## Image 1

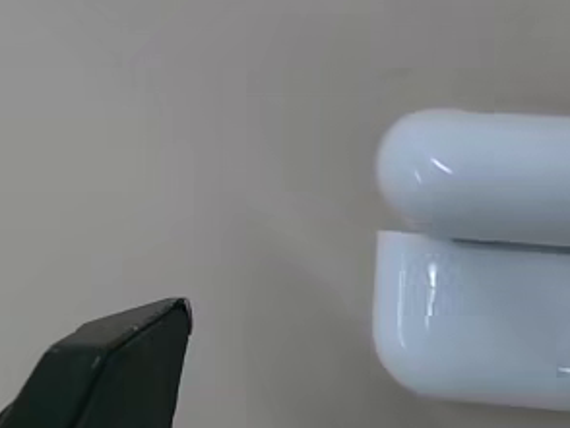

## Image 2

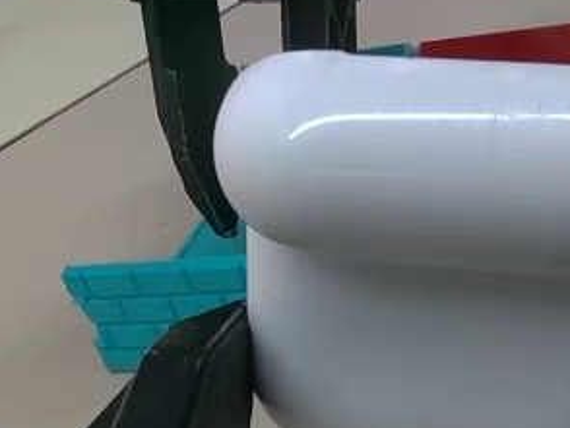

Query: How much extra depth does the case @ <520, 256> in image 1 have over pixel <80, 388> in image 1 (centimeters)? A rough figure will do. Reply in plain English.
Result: Just about 5 centimetres.
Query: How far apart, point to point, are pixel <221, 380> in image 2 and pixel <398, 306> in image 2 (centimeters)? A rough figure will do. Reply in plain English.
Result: They're about 2 centimetres apart.
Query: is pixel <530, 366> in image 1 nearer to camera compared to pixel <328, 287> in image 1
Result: yes
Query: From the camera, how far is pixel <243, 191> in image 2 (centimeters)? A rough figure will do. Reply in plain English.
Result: Roughly 8 centimetres from the viewpoint.
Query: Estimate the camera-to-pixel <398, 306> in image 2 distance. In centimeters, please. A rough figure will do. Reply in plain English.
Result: Depth: 8 centimetres.
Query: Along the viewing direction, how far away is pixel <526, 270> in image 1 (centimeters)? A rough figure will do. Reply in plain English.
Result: 12 centimetres from the camera.
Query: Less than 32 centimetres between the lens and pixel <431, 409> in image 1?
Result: yes
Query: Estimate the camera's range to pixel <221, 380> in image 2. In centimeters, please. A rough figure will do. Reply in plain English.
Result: It's roughly 8 centimetres from the lens.
